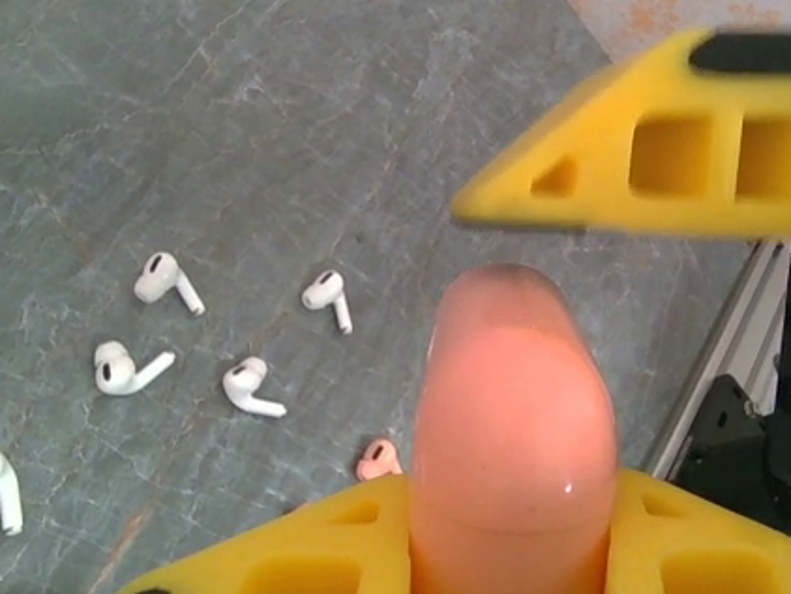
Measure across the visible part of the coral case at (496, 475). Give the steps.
Real size ≈ 2.0 cm
Opposite edges: (413, 475), (617, 475)
Apparent size = 617 - 413 = 204 px
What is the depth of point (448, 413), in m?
0.07
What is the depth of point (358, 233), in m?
0.42
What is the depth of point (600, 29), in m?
0.72
